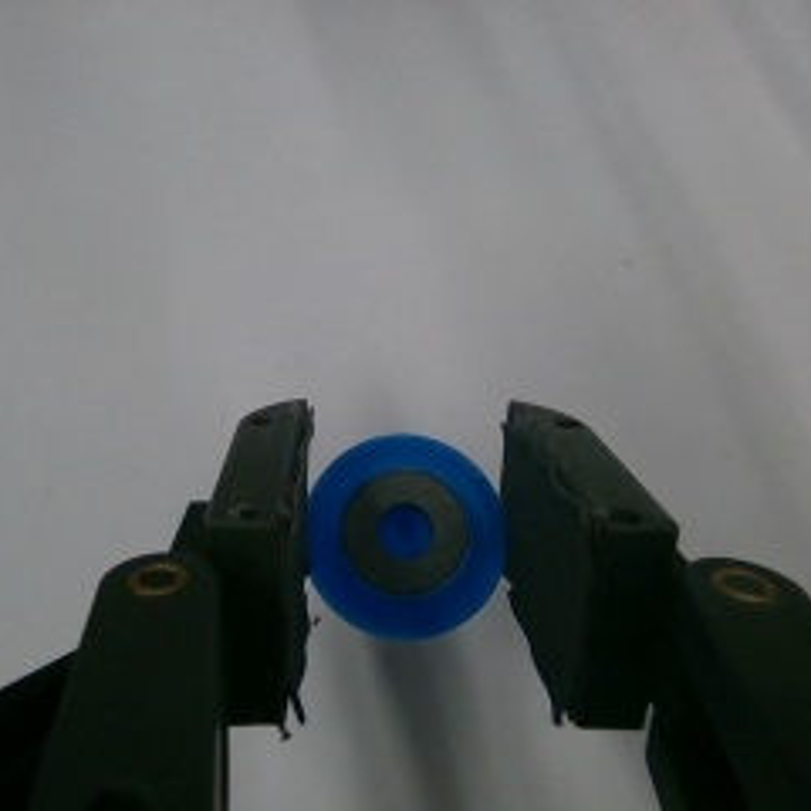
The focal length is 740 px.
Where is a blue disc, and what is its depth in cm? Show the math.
Location: (407, 515)
Edges: (405, 437), (405, 636)
Size in the image = 636 - 437 = 199 px
Physical size ≈ 2.3 cm
Distance = focal length · physical size / size in the image = 740 · 2.3 / 199 = 8.6 cm
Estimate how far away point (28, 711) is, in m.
0.063
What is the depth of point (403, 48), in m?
0.182
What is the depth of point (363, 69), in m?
0.180
